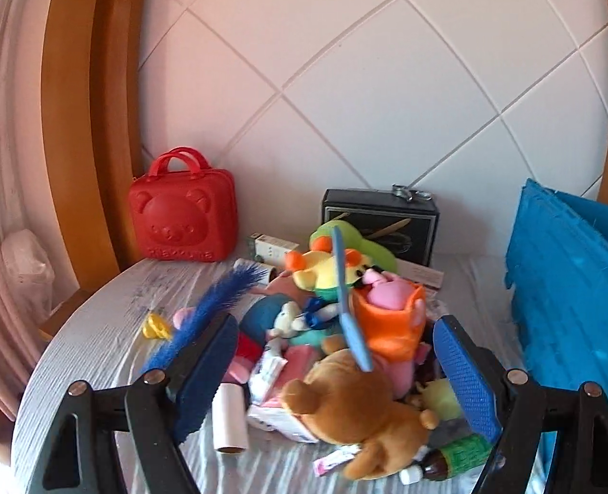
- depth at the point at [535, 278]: 37cm
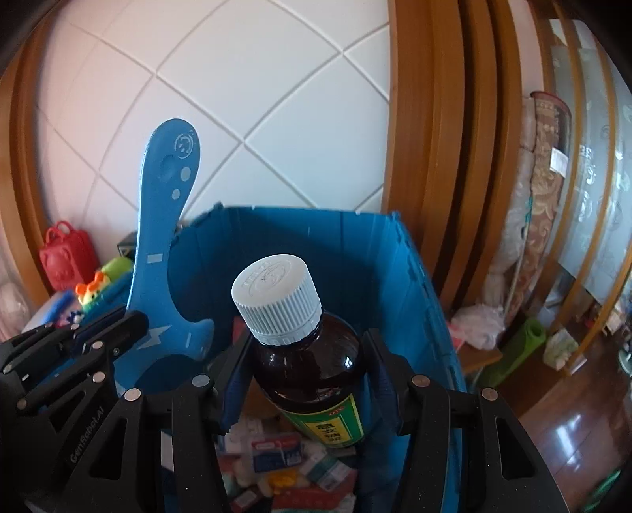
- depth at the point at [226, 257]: 54cm
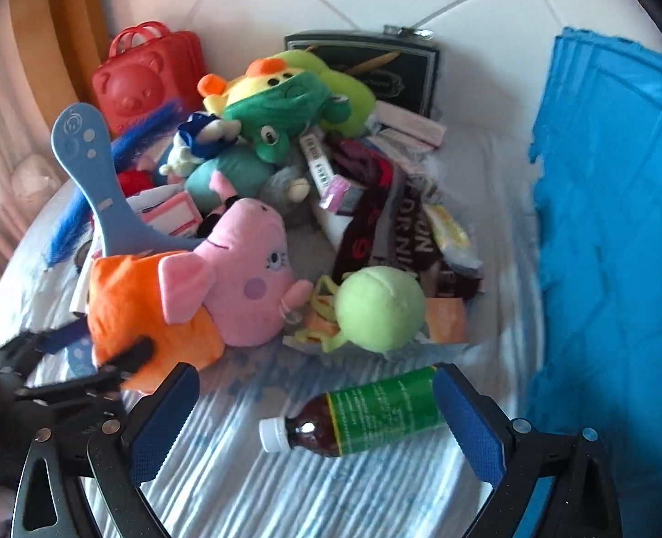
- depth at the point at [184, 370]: 10cm
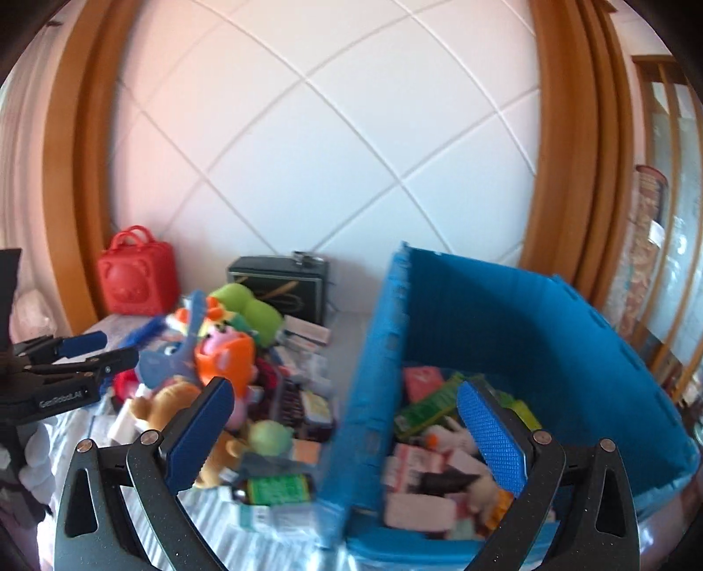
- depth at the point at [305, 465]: 39cm
